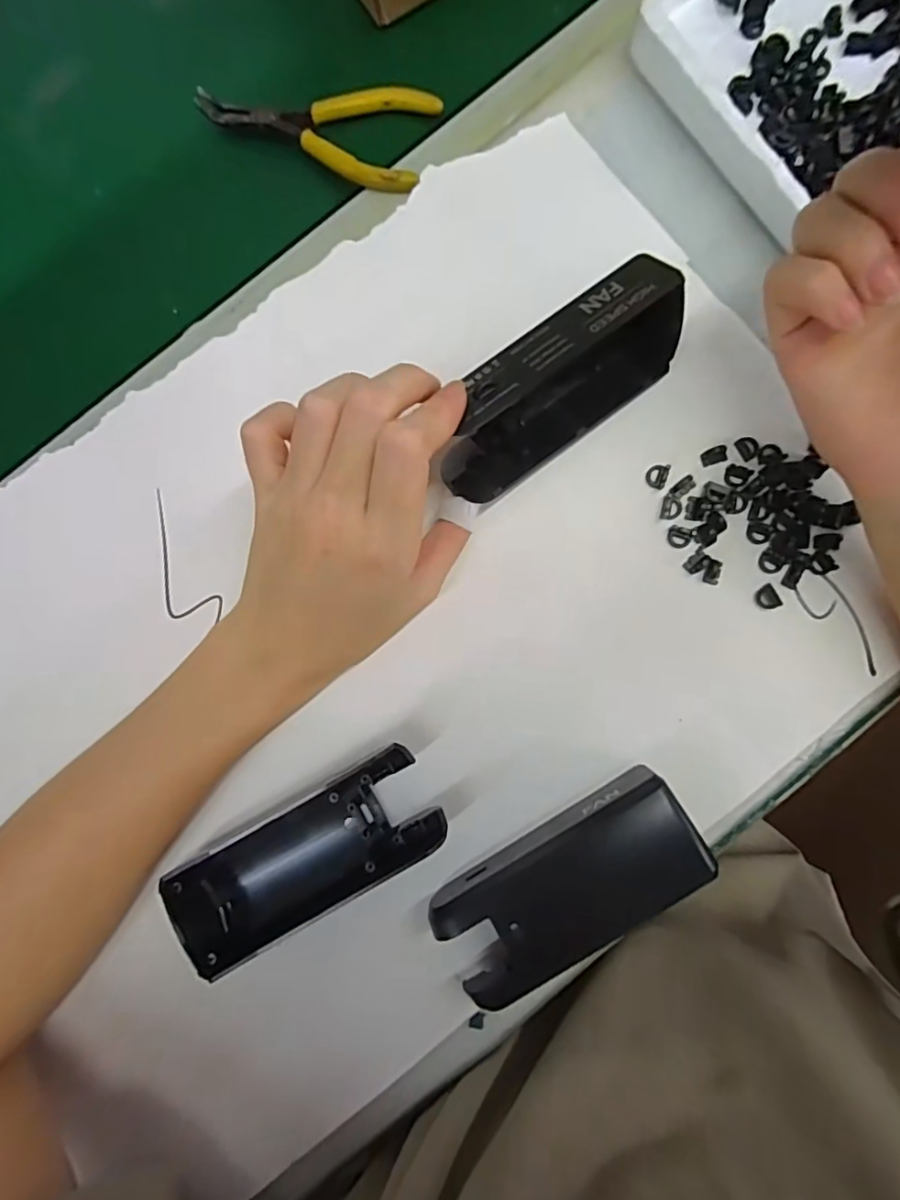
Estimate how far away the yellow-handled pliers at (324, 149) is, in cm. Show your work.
Opposite edges: (195, 97), (443, 109)
Actual size parallel to the image plane: about 12.2 cm
Apparent size = sqrt((443 - 195)^2 + (109 - 97)^2) = 248 px
Focal length: about 560 px
Distance from the camera = focal length * actual size / apparent size = 560 * 12.2 / 248 = 27.5 cm
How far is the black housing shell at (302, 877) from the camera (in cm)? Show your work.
Opposite edges: (188, 955), (442, 808)
Actual size parallel to the image plane: about 12.0 cm
Apparent size = sqrt((442 - 188)^2 + (955 - 808)^2) = 293 px
Distance from the camera = focal length * actual size / apparent size = 560 * 12.0 / 293 = 22.9 cm
